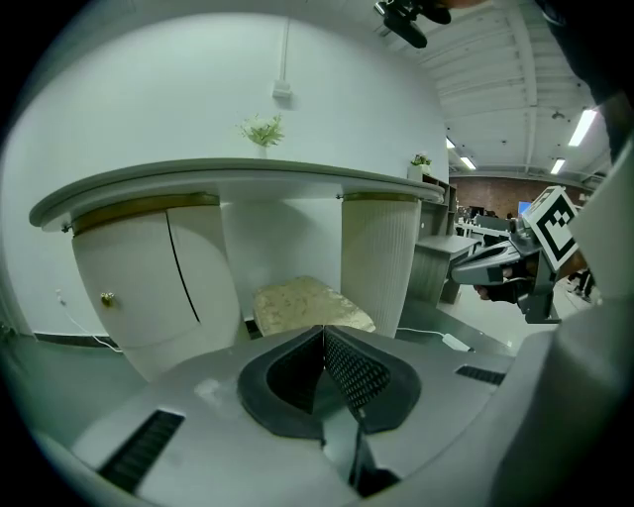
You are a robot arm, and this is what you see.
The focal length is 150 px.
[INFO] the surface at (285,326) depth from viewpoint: 31.4 cm
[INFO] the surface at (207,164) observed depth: 13.6 cm
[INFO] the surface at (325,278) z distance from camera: 92.4 cm
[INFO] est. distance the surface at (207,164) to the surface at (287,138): 66.2 cm
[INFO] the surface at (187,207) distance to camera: 20.9 cm
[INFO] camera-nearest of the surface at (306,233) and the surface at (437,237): the surface at (306,233)
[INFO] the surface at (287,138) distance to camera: 61.4 cm
